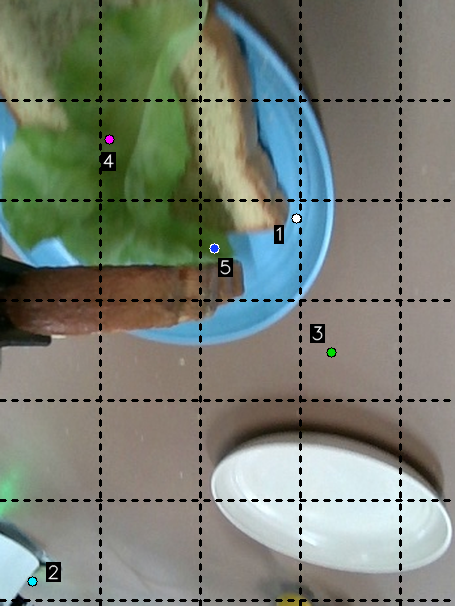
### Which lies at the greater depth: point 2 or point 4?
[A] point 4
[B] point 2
B

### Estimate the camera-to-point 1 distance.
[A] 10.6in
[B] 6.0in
A

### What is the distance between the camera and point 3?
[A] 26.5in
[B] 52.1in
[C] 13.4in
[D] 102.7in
C

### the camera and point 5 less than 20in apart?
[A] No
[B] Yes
B

